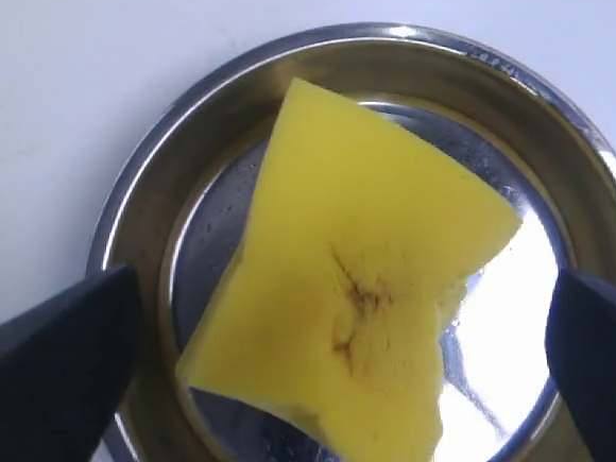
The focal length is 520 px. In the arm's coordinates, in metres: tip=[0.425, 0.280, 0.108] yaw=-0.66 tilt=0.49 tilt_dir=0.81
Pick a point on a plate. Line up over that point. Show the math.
Plate: pixel (173, 217)
Where the gripper would land: (329, 305)
Gap right in the image ≈ -0.067 m
Gap up in the image ≈ 0.033 m
Image right, in the arm's axes = (cos(yaw), sin(yaw)) = (cos(-0.66), sin(-0.66)) = (0.790, -0.613)
Image up, in the arm's axes = (-sin(yaw), cos(yaw)) = (0.613, 0.790)
Move = gap right · image right + gap up · image up = -0.067 · (0.790, -0.613) + 0.033 · (0.613, 0.790) = (-0.033, 0.067) m
New position = tip + move = (0.425, 0.280) + (-0.033, 0.067) = (0.392, 0.347) m
Length of the move = √((-0.033)² + 0.067²) = 0.075 m
Lined up already (within 0.02 m)? 0.075 ≥ 0.02, so no
